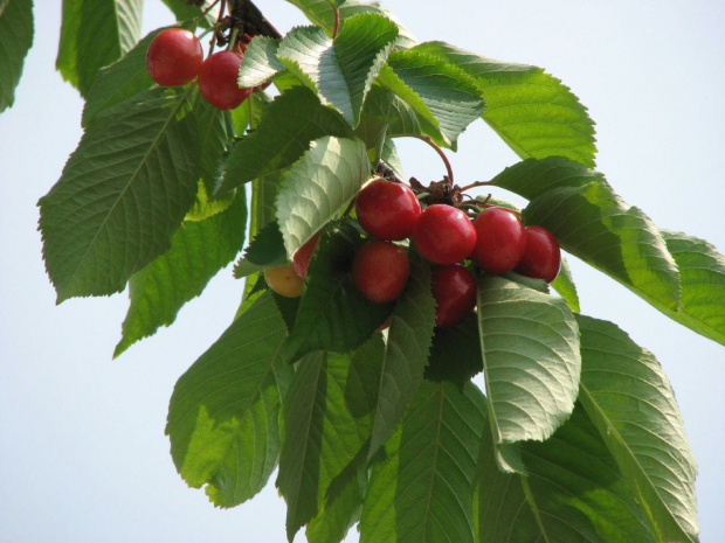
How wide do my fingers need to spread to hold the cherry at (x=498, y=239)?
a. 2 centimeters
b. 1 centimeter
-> a
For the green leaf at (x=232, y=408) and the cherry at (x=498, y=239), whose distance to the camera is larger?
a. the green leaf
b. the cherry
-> a
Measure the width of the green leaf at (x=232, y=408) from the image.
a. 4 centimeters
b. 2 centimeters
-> a
